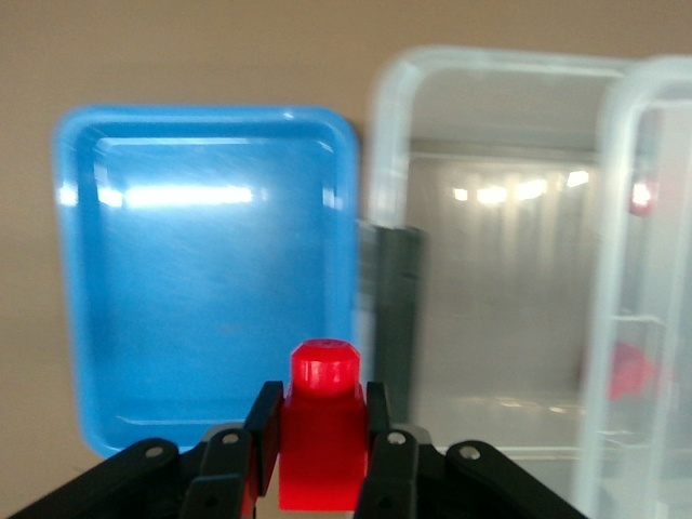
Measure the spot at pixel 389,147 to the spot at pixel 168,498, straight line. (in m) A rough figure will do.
0.18
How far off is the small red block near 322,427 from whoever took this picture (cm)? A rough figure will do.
14
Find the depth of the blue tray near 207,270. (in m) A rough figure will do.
0.41
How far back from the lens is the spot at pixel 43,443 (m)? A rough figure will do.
0.42
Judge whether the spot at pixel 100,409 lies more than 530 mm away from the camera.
No.
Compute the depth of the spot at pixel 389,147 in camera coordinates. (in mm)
225
